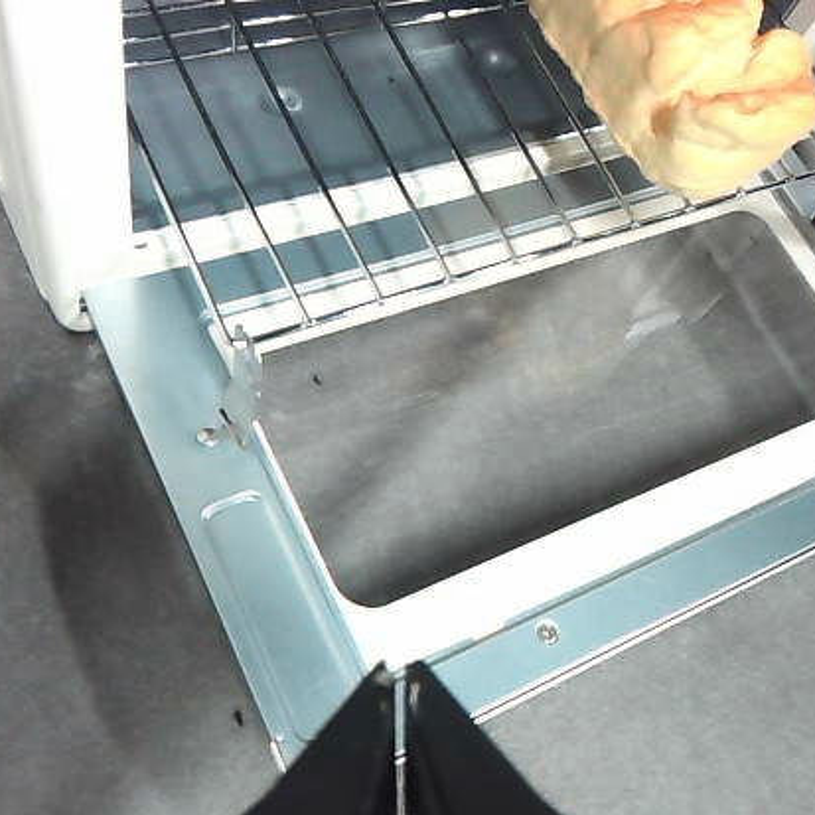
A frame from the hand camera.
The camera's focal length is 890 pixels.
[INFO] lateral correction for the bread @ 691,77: right
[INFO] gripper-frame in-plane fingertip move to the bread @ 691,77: right: 0.086m; up: 0.088m
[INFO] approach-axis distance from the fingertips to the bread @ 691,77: 0.189m
